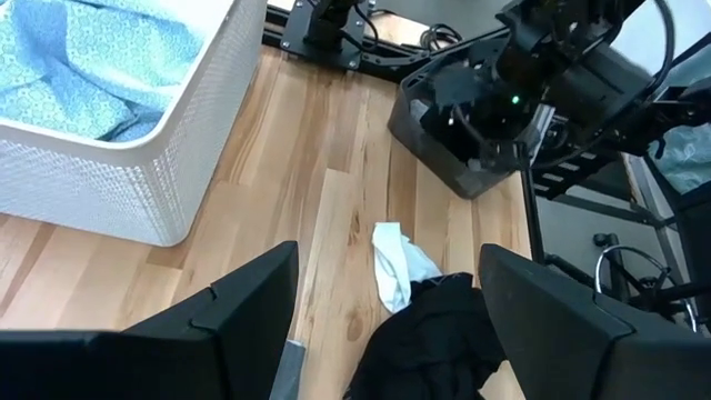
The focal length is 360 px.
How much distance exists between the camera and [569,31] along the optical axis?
311mm

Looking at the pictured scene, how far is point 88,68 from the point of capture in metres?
0.303

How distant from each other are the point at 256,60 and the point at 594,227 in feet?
6.232

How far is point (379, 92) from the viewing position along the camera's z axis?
601mm

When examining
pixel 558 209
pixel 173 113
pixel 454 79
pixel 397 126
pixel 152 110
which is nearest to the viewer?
pixel 173 113

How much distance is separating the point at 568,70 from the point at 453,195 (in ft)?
0.789

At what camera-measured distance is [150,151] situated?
224 millimetres

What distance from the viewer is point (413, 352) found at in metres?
0.376

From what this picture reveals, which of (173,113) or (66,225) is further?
(66,225)

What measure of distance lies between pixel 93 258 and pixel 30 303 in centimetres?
6.2

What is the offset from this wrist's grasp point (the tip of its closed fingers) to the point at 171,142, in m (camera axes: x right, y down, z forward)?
(-0.138, -0.061, 0.136)

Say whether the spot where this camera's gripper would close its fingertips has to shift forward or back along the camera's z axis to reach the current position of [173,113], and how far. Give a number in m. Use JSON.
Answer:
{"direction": "forward", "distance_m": 0.123}

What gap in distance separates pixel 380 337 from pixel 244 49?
1.177 ft

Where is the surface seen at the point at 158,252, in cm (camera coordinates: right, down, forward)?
(-21.9, 5.4, 39.2)

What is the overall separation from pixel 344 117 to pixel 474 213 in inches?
9.65

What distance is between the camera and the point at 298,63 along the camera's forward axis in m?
0.584

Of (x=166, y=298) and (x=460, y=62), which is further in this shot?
(x=460, y=62)

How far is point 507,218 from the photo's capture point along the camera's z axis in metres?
0.547

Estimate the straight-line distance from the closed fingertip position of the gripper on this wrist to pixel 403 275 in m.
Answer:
0.329

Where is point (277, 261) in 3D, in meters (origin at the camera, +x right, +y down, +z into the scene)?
(-0.020, 0.014, 0.089)

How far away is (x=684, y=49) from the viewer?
2120 mm

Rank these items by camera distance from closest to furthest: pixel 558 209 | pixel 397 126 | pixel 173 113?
pixel 173 113 < pixel 397 126 < pixel 558 209

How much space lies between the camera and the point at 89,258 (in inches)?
14.60

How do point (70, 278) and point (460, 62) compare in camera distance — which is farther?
point (460, 62)

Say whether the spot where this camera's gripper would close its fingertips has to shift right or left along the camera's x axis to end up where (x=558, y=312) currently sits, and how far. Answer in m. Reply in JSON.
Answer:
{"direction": "right", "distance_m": 0.030}

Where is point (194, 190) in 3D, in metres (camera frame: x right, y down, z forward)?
(-0.169, -0.014, 0.372)

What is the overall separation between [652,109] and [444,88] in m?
0.463
